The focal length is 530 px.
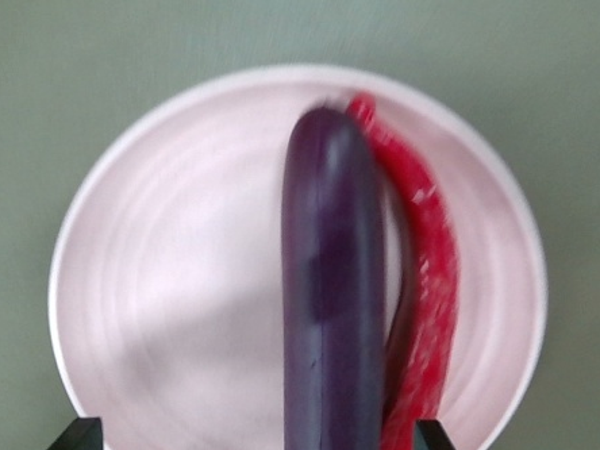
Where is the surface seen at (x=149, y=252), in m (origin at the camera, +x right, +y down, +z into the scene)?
(-0.063, 0.011, 0.219)

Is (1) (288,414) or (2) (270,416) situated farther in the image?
(2) (270,416)

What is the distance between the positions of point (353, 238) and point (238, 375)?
97mm

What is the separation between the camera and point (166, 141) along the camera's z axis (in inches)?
7.94

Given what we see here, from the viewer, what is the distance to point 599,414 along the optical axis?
0.251m

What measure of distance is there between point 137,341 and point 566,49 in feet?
0.715

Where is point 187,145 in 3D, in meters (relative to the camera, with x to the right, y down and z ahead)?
(-0.044, -0.031, 0.206)

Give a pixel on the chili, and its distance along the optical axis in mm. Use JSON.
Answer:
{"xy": [431, 269], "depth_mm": 211}

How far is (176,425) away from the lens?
0.233m

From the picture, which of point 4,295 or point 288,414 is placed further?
point 4,295

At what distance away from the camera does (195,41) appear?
21.0cm

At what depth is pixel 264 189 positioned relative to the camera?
216 millimetres

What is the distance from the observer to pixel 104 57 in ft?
0.688

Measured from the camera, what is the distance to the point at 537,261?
206mm

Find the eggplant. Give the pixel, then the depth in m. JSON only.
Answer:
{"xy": [333, 335], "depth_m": 0.177}

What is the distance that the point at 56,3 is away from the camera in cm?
20.5

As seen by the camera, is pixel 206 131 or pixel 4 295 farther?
pixel 4 295

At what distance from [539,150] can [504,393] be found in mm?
105

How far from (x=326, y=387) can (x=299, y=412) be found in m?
0.015
